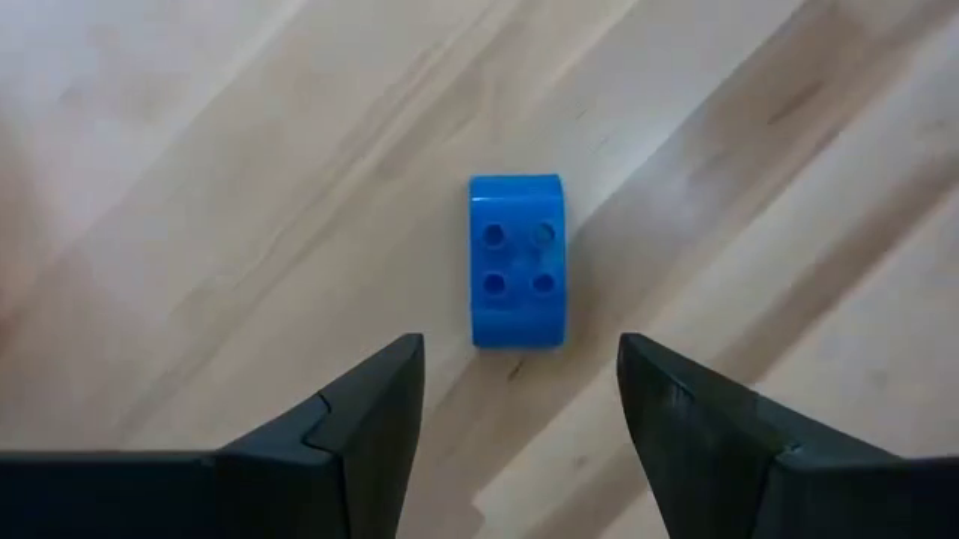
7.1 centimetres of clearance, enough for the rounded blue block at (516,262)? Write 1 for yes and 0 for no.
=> 1
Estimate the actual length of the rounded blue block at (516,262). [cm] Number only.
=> 6.1
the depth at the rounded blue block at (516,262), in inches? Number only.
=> 6.4
